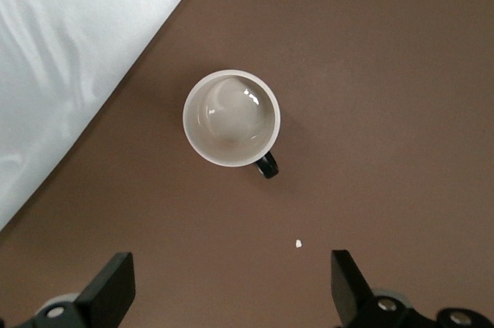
> From the wrist camera view, how far is the cup from the fingertips?
26.0 centimeters
